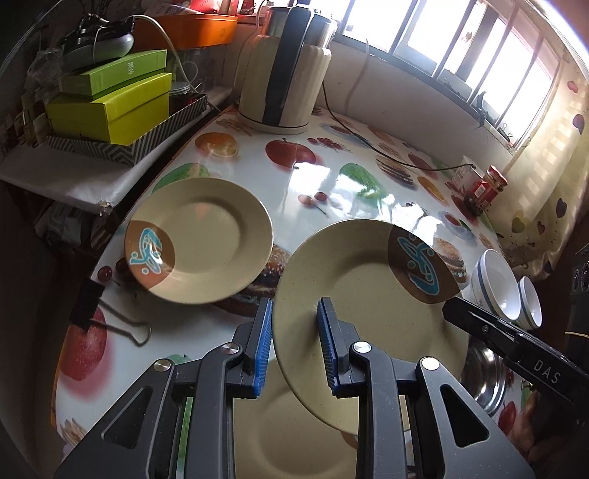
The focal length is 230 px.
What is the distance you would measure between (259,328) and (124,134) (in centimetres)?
34.8

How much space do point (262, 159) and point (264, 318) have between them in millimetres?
269

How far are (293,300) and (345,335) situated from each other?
4.0 cm

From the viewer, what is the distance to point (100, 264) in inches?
6.56

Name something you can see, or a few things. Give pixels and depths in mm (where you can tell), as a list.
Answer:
- cream kettle (287,74): 236 mm
- binder clip (88,310)
- striped tray (130,152): 231 mm

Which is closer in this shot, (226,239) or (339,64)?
(226,239)

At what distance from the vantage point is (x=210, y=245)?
207 millimetres

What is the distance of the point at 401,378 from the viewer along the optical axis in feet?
0.202

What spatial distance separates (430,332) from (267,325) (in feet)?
0.394

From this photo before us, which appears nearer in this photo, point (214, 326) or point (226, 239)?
point (214, 326)

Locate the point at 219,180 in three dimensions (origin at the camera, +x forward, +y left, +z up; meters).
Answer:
(0.241, 0.083, 0.075)

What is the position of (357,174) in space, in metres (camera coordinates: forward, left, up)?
(0.357, -0.109, 0.121)

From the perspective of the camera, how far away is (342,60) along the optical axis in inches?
16.32

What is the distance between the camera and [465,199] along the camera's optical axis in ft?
1.476

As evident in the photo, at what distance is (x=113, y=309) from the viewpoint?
0.491ft

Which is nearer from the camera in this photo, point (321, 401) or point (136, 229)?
point (321, 401)

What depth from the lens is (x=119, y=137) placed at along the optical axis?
9.11 inches

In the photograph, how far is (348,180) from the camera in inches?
13.28
